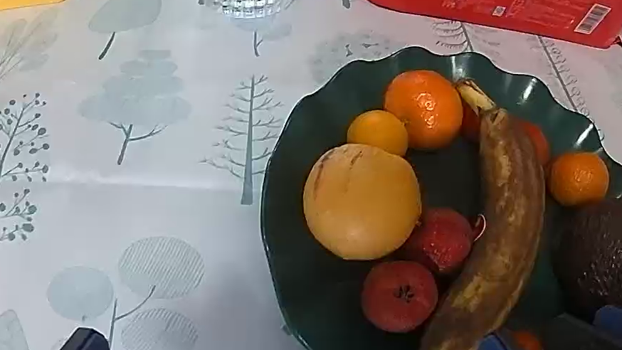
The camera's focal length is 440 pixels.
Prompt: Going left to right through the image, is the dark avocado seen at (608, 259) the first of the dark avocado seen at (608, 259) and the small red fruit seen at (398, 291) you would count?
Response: no

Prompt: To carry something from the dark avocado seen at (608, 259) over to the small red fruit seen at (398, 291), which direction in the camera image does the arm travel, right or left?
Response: left

